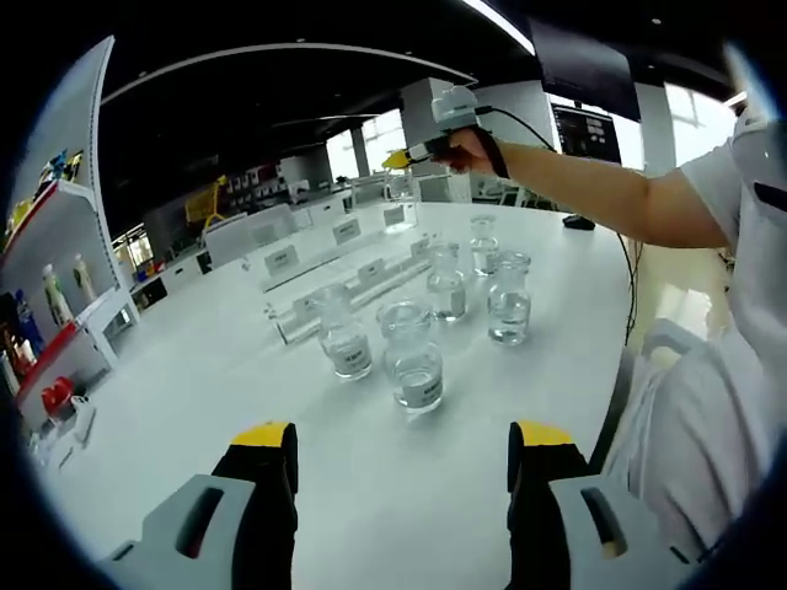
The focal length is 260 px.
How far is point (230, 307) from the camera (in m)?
0.49
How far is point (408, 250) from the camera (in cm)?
45.3
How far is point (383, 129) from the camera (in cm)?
474.6
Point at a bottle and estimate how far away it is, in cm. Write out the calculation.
Pixel: (413, 359)
Edges: (385, 363), (439, 351)
Apparent span = √((439 − 385)² + (363 − 351)²) = 55 px
Real span ≈ 4.2 cm
Distance from the camera = focal length × real span ÷ apparent span = 260 × 4.2 ÷ 55 = 19.9 cm
